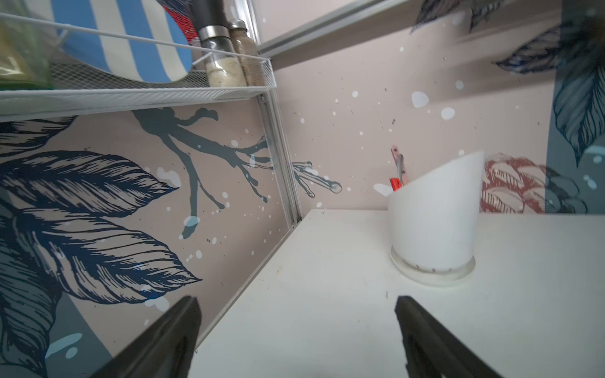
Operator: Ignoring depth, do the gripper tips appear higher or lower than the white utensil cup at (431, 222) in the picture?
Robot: lower
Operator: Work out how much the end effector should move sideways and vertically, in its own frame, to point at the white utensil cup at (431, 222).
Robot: right 17.5 centimetres and down 8.0 centimetres
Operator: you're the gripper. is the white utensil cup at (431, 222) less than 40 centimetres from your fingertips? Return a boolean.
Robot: true
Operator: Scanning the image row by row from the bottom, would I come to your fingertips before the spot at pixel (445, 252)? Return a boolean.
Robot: true
